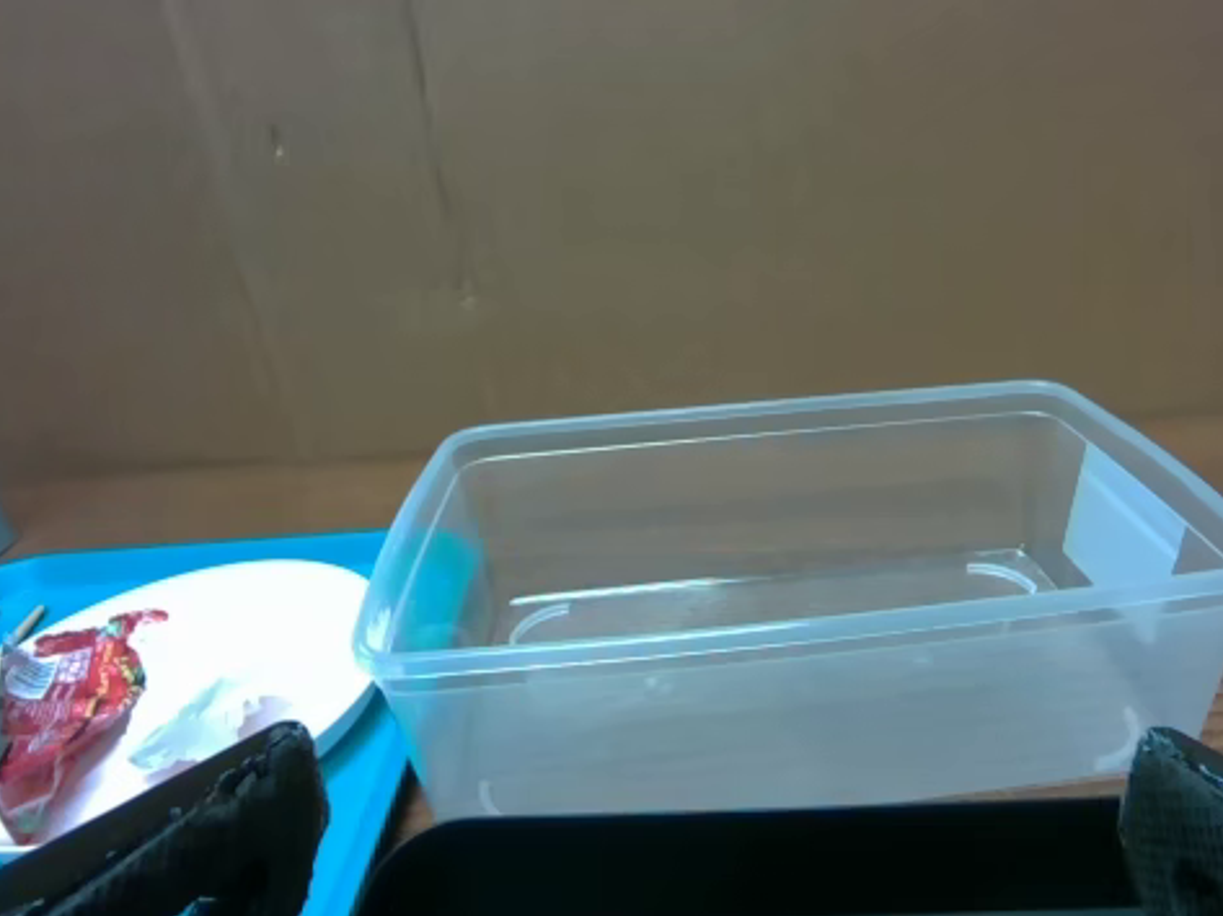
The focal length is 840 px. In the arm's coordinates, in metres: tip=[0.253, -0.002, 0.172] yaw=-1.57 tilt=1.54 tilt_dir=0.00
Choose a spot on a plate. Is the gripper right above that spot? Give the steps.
Plate: pixel (257, 630)
Spot straight below the gripper: below the picture
Offset right in the picture ≈ -0.241 m
Offset up in the picture ≈ 0.264 m
Picture right, in the arm's axes = (cos(yaw), sin(yaw)) = (cos(-1.57), sin(-1.57)) = (0.001, -1.000)
Picture up, in the arm's axes = (-sin(yaw), cos(yaw)) = (1.000, 0.001)
Move = offset right × picture right + offset up × picture up = -0.241 × (0.001, -1.000) + 0.264 × (1.000, 0.001) = (0.264, 0.241) m
New position = tip + move = (0.253, -0.002) + (0.264, 0.241) = (0.517, 0.239) m
Distance to move = √(0.264² + 0.241²) = 0.357 m
Lined up (within 0.02 m)? 0.357 ≥ 0.02, so no
